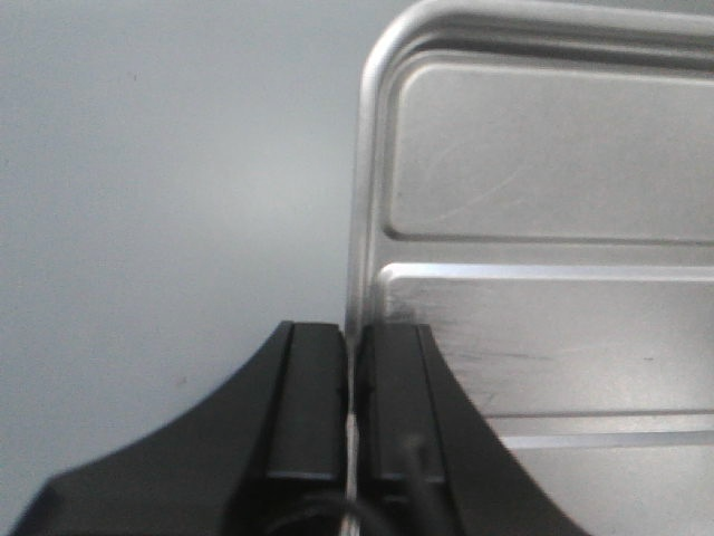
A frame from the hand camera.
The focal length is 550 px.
Question: Please compute the straight-line distance between the point at (456, 201) and the point at (675, 91). Answer in centimetres.
Answer: 5.5 centimeters.

Question: I'd like the distance from the camera to the point at (582, 463). Answer in centimetres.
Answer: 14.6 centimeters.

Question: Pick the nearer of the point at (673, 174) and the point at (222, 491).
Answer: The point at (222, 491).

Question: How far is the point at (408, 60) from me, looking through this camera in centimetres?
Answer: 12.0 centimeters.

Question: how far away is the point at (408, 60) from the point at (494, 53)
Answer in centimetres.
Answer: 1.9 centimeters.

